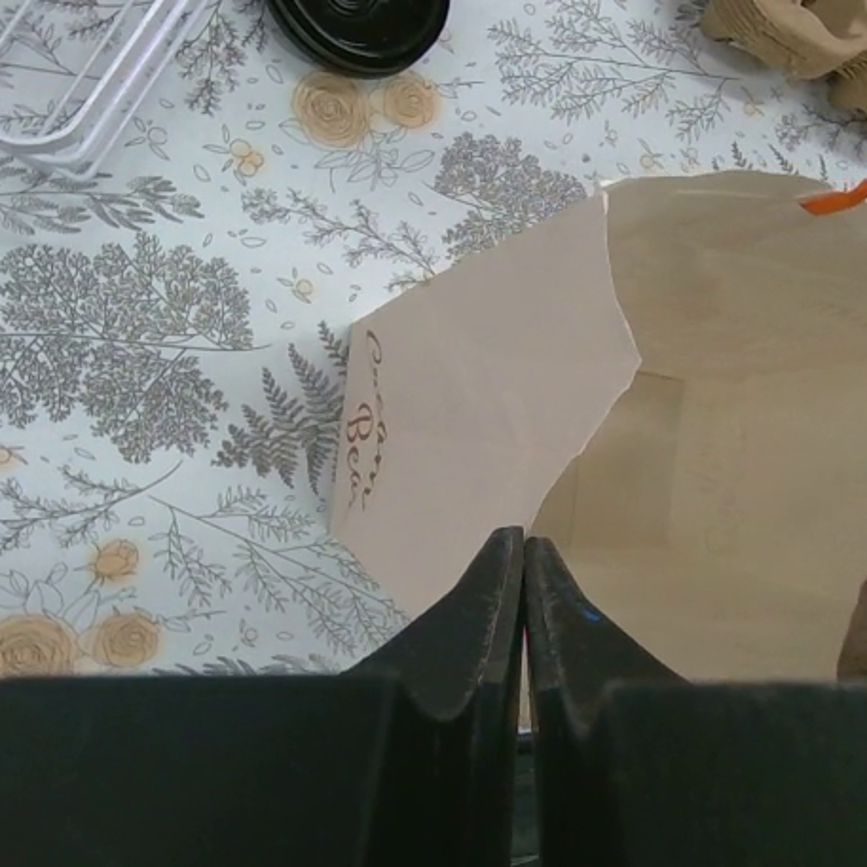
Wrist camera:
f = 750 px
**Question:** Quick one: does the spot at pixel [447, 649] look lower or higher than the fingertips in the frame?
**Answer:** Lower

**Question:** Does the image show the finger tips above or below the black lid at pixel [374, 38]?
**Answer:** Below

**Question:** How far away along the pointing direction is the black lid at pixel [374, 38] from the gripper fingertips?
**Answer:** About 31.1 cm

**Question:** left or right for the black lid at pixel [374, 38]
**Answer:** Left

